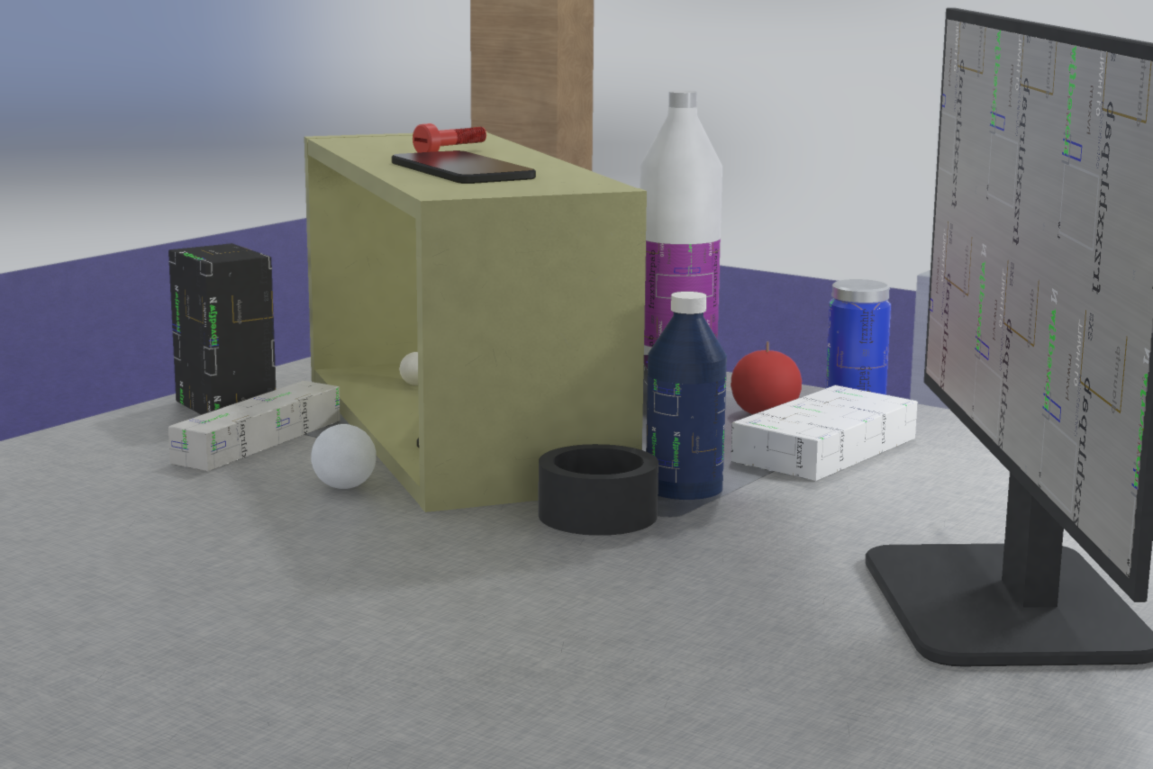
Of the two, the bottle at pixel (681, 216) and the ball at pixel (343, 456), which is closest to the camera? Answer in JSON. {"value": "ball"}
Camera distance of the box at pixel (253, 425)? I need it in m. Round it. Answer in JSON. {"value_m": 1.7}
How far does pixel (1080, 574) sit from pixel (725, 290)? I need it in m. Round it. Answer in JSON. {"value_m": 5.1}
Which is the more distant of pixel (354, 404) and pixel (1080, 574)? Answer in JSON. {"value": "pixel (354, 404)"}
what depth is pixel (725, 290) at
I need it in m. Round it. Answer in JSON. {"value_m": 6.5}
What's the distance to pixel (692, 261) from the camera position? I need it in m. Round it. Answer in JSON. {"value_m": 1.9}
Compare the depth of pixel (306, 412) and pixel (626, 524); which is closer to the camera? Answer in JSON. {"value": "pixel (626, 524)"}
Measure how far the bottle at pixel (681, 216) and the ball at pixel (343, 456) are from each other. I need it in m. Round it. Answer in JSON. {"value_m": 0.5}
